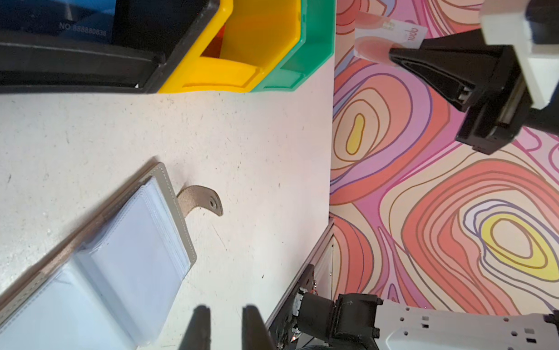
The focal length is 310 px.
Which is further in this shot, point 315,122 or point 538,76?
point 315,122

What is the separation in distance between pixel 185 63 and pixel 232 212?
201 mm

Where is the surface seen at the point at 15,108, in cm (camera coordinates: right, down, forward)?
(-12.8, -3.0, 12.6)

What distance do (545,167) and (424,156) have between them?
19.1cm

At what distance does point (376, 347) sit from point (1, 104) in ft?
1.708

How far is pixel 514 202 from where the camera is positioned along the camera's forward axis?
2.297 ft

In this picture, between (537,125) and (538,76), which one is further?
(537,125)

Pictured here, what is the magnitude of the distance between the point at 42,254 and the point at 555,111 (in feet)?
1.108

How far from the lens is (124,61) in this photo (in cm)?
13.4

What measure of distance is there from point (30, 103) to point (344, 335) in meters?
0.503

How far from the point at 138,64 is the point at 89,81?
0.086 feet

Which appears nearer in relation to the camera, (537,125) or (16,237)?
(16,237)

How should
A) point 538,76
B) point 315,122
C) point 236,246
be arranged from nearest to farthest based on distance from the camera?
point 538,76
point 236,246
point 315,122

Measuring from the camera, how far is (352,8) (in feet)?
2.361

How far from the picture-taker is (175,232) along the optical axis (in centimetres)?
23.7

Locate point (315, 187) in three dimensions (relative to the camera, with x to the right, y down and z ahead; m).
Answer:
(0.067, 0.022, 0.654)

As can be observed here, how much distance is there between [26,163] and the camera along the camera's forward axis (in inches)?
5.27

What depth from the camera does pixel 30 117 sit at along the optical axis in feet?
0.435

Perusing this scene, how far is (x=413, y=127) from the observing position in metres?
0.733

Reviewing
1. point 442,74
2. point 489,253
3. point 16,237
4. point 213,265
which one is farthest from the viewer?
point 489,253

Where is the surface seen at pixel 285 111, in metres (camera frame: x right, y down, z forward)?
(0.006, -0.089, 0.457)

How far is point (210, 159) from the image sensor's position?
28.8cm

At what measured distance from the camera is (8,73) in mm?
96
